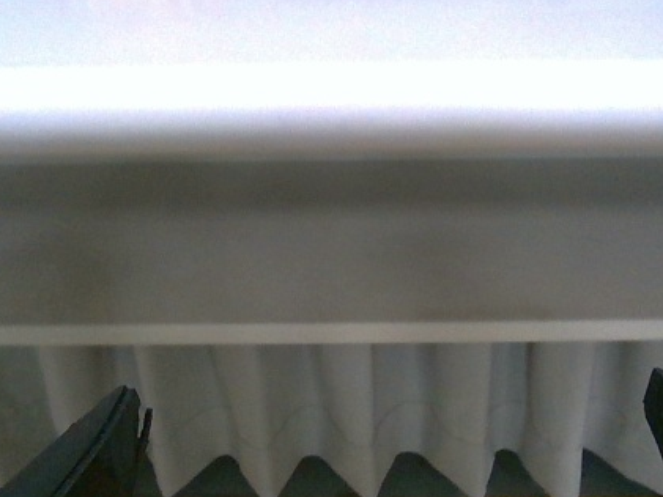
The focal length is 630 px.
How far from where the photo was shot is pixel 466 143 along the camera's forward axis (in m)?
0.20

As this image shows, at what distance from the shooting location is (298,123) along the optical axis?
197mm

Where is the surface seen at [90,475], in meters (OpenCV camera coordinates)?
(-0.031, 0.030, 0.081)

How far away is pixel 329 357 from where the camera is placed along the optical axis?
0.86 metres

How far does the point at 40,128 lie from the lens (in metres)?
0.20

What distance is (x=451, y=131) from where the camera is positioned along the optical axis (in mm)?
198

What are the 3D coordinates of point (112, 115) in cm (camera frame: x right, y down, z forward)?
(-6.9, -4.2, 19.6)

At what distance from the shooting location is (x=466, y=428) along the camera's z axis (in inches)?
33.93

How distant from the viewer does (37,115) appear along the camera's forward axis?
0.642ft

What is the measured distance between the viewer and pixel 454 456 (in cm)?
85.5

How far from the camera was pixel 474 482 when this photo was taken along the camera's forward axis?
843 millimetres
